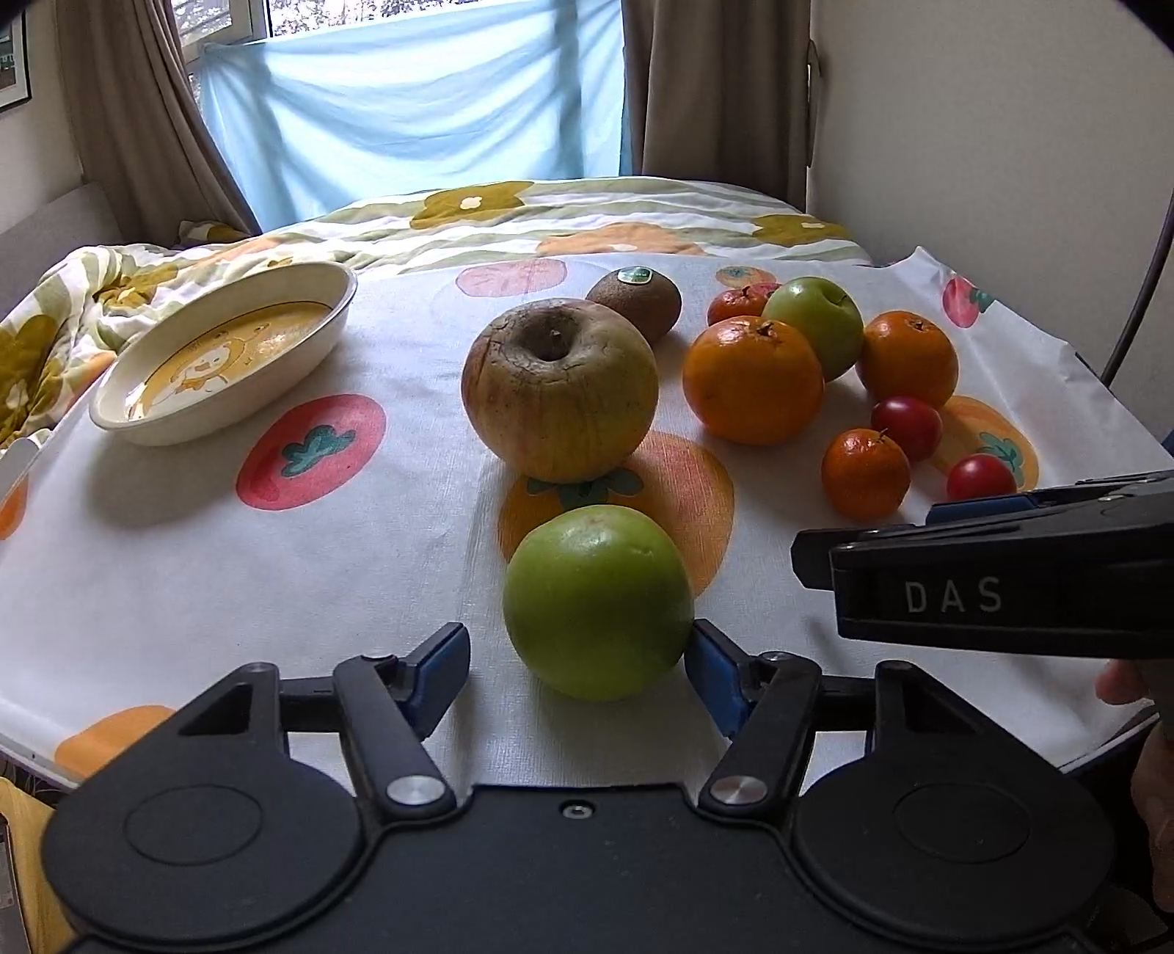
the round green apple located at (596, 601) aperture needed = 4.6 centimetres
